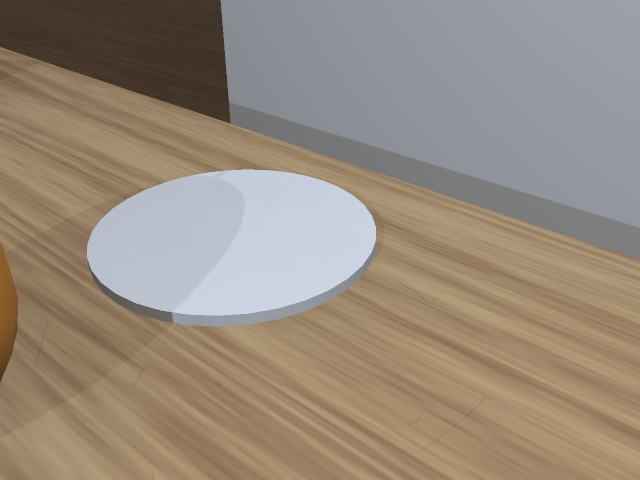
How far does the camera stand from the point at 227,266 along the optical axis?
0.703 feet

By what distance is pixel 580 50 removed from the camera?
21.01 inches

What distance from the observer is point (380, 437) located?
157 mm

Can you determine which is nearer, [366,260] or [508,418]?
[508,418]

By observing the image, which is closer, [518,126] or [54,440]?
[54,440]

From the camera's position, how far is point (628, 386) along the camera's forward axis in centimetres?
17.1

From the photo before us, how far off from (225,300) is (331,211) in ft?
0.214

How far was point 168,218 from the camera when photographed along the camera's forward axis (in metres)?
0.243

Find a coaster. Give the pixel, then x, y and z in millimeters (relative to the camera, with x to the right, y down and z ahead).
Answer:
(231, 247), at (-30, 3, 225)

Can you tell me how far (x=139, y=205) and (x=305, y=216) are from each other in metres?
0.065

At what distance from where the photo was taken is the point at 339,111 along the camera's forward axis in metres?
0.730

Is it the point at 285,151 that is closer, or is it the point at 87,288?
the point at 87,288

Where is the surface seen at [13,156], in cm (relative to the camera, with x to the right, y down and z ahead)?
(-14.2, -3.9, 30.3)

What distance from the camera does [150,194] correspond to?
0.260 meters

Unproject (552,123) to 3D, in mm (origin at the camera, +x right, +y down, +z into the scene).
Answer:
(204, -102, 574)

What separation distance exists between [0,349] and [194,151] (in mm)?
176

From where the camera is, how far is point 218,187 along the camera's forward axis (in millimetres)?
265
